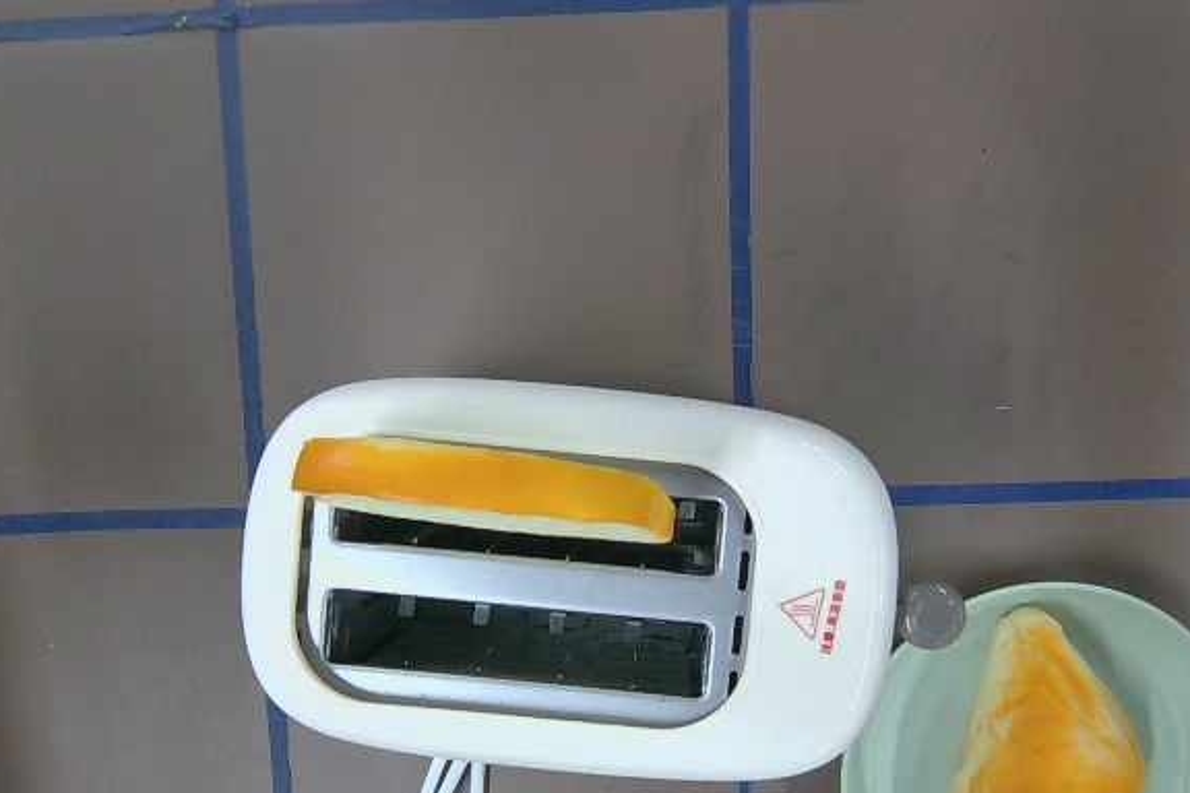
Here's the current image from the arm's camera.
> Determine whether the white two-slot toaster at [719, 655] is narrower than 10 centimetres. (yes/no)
no
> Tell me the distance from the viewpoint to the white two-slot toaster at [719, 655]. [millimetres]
318
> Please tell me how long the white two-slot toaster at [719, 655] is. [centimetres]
21.7
